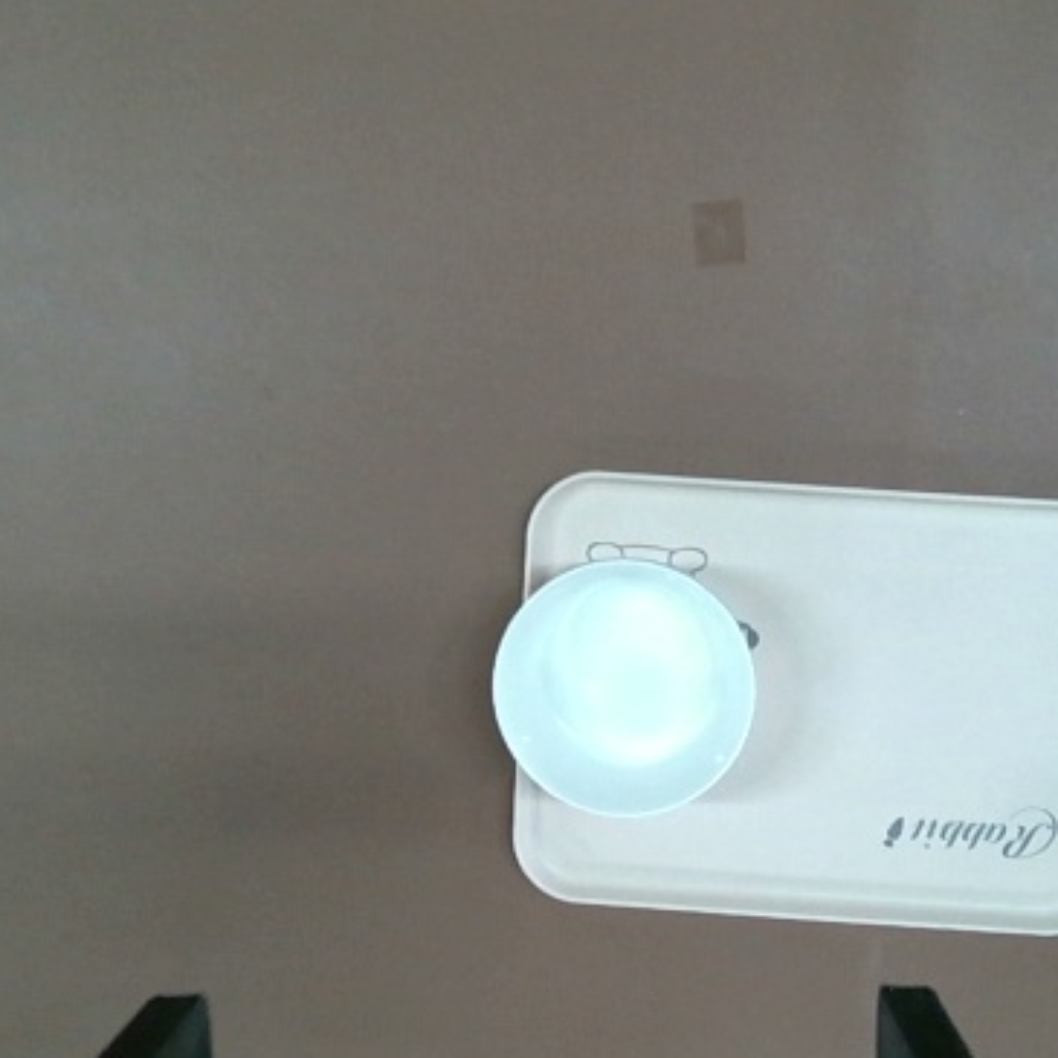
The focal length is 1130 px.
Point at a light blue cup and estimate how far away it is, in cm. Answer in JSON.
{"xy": [621, 662], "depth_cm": 54.5}
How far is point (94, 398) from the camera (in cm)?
55.8
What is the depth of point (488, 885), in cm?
58.3
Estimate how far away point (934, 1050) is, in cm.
12.9
